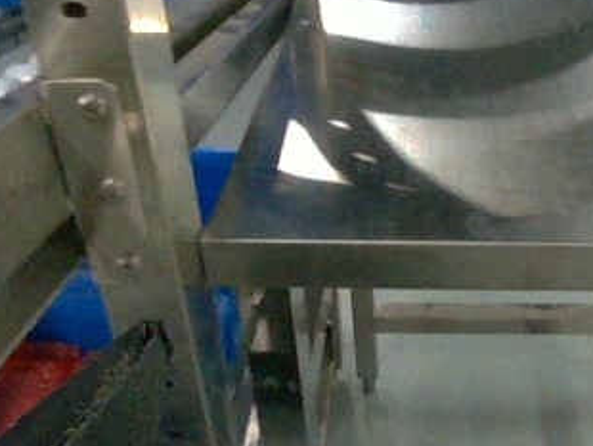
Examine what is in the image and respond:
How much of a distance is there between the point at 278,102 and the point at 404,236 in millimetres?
220

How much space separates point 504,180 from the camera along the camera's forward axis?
511 millimetres

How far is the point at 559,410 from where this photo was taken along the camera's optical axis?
1.315 metres

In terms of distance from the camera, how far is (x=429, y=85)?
2.130ft

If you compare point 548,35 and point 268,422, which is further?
point 548,35

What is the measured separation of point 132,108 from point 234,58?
0.241 meters

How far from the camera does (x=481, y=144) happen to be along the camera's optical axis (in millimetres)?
555

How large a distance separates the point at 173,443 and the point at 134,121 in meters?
0.245

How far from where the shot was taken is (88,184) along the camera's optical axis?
0.416 m

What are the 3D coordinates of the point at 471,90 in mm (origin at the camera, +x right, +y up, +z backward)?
(147, 112, -632)

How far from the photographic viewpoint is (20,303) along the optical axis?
39.8 cm

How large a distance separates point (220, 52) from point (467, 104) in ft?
0.659

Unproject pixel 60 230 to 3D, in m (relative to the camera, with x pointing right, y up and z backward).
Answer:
(-0.126, -0.003, -0.436)

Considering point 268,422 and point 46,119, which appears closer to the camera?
point 46,119

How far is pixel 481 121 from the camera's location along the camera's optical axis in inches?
23.04

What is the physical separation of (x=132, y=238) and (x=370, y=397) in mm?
1025

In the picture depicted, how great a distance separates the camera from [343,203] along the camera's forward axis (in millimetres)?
500

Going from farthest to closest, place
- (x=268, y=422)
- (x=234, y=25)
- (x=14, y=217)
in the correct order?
(x=234, y=25) > (x=268, y=422) > (x=14, y=217)

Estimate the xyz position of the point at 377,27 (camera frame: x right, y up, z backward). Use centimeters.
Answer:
(8.4, 20.2, -77.9)

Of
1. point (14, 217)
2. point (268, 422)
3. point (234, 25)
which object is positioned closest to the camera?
point (14, 217)

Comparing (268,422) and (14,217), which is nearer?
(14,217)

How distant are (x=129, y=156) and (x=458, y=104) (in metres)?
0.308

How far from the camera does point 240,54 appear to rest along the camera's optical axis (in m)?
0.639
